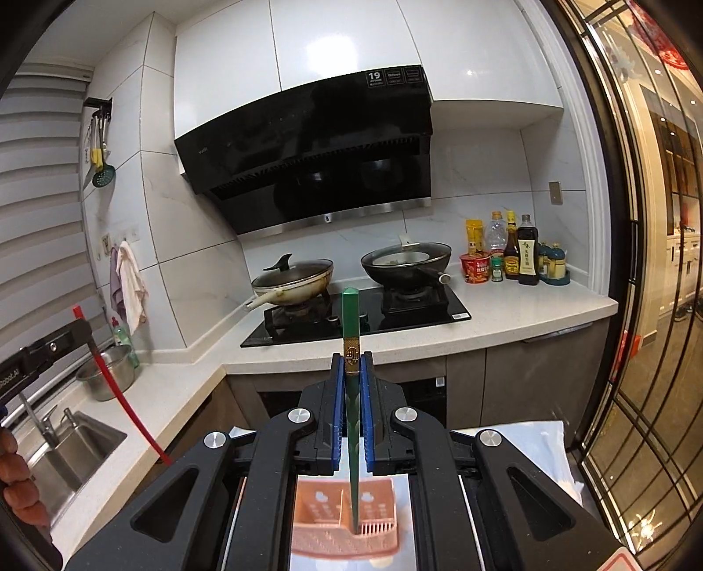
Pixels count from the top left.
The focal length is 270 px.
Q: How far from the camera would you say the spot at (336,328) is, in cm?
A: 87.6 centimeters.
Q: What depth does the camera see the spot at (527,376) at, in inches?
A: 27.5 inches.
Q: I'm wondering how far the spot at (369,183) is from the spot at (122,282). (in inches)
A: 39.2 inches.
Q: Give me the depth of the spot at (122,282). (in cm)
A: 68.2 centimeters.
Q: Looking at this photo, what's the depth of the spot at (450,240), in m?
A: 1.159 meters.
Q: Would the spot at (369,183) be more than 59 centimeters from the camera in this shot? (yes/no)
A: Yes.
